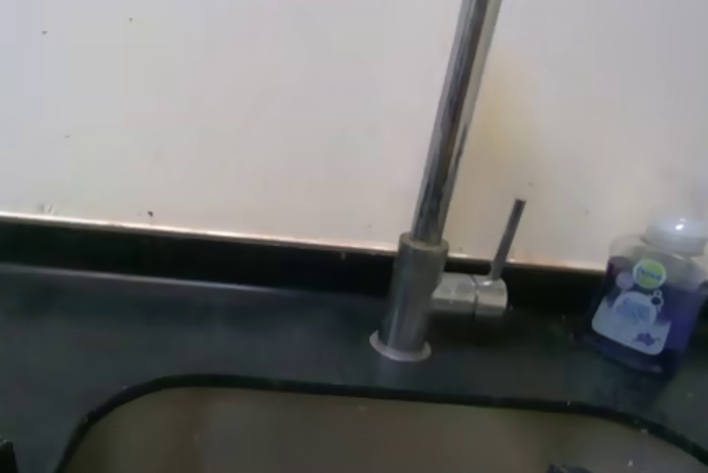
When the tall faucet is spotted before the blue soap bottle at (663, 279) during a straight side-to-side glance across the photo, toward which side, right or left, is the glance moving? right
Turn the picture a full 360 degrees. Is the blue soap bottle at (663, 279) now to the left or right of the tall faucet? right
